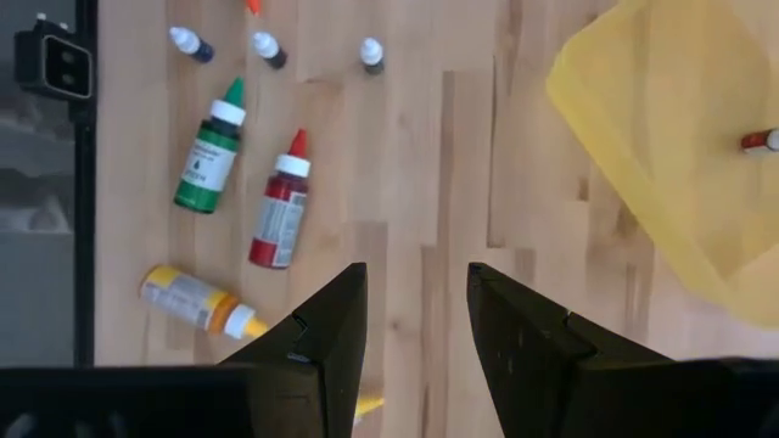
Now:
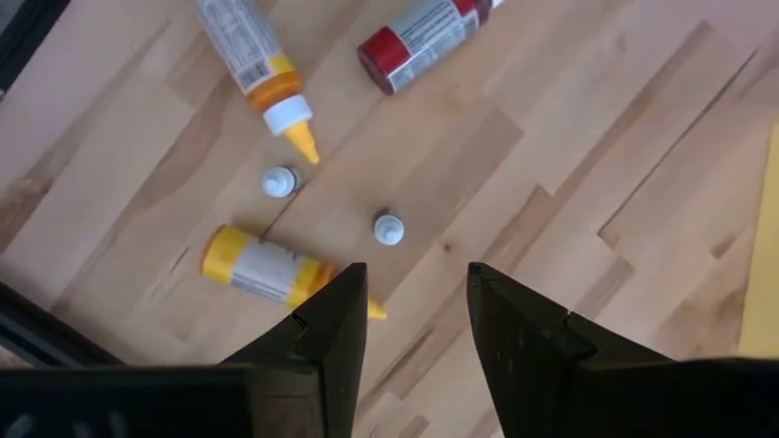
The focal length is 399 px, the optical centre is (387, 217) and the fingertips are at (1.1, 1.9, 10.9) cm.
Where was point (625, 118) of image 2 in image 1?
[444, 163]
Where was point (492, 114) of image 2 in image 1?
[359, 227]
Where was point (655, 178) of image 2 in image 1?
[496, 182]
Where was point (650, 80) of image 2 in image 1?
[441, 129]
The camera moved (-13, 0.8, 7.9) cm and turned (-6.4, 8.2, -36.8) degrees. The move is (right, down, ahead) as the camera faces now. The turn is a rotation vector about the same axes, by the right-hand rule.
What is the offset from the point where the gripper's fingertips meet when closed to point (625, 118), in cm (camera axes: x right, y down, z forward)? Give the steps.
Same point in image 1: (444, 163)
Lens distortion: small
With the camera's turn undone = (444, 163) rotated by (6.4, -8.2, 36.8) degrees = (426, 149)
Parallax in x = 426 - 625 = -199 px
Pixels from centre = 426 - 387 = 39 px
Depth = (focal length * move right - pixels from centre * move ahead) / parallax = (399 * (-13) - 39 * 7.9) / (-199) = (-5187 - 308.1) / (-199) = -5495.1 / (-199) = 27.6 cm
Right of the camera: about 16.7 cm
Down from the camera: about -6.9 cm
Offset = (right, down, depth) - fingertips = (16.7, -6.9, 27.6) - (1.1, 1.9, 10.9) = (15.6, -8.8, 16.7) cm
Would closing now pinch that exact spot? no
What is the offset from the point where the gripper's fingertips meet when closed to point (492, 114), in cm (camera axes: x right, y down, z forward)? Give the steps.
Same point in image 1: (359, 227)
Lens distortion: small
With the camera's turn undone = (359, 227) rotated by (6.4, -8.2, 36.8) degrees = (318, 148)
Parallax in x = 318 - 492 = -174 px
Pixels from centre = 318 - 387 = -69 px
Depth = (focal length * move right - pixels from centre * move ahead) / parallax = (399 * (-13) - (-69) * 7.9) / (-174) = (-5187 - (-545.1)) / (-174) = -4641.9 / (-174) = 26.7 cm
Right of the camera = (x - centre x) * depth / focal length = (492 - 387) * 26.7 / 399 = 7.0 cm
Down from the camera = (y - centre y) * depth / focal length = (114 - 217) * 26.7 / 399 = -6.9 cm
Offset = (right, down, depth) - fingertips = (7.0, -6.9, 26.7) - (1.1, 1.9, 10.9) = (5.9, -8.8, 15.8) cm
Would closing now pinch that exact spot? no
